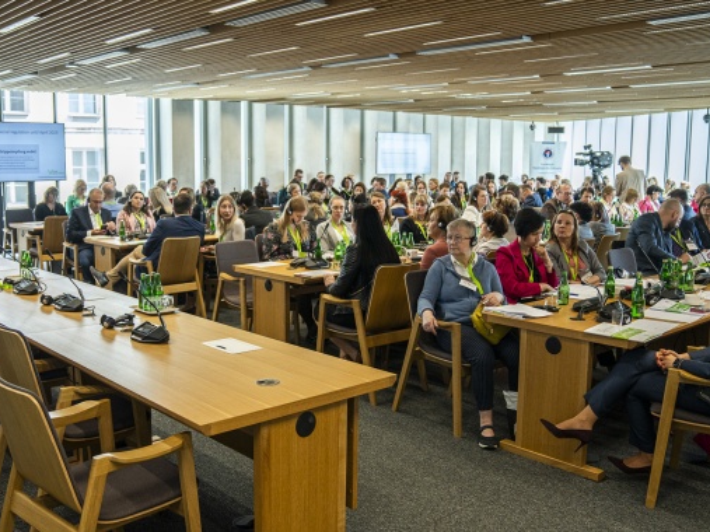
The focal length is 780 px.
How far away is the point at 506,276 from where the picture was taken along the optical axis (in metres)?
5.03

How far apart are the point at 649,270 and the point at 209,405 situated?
5.25 m

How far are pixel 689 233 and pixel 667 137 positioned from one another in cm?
1538

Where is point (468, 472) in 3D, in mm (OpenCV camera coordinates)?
(593, 1083, 4119)

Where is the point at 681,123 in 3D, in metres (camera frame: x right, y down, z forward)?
(8.84, -3.86, 21.65)

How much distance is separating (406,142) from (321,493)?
62.2 feet

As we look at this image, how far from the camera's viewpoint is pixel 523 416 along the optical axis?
14.2 ft

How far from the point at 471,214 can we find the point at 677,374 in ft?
20.9

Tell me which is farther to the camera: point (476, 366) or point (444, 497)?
point (476, 366)

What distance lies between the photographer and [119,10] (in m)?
6.16

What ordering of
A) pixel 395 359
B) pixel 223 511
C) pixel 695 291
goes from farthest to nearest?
pixel 395 359 > pixel 695 291 > pixel 223 511

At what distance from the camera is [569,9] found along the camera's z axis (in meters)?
6.31

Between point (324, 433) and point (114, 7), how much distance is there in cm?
455

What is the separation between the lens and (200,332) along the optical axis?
3708 millimetres

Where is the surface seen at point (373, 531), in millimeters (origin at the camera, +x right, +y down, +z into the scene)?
(79, 1163, 3416)

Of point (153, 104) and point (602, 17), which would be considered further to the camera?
point (153, 104)

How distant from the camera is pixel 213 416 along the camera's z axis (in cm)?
246

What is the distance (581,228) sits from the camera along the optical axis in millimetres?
7844

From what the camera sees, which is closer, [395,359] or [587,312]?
[587,312]

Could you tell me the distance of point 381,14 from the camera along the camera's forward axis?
6472 millimetres

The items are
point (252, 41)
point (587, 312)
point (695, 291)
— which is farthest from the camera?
point (252, 41)

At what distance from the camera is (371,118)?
2039 cm

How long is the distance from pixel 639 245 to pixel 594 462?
3150 mm
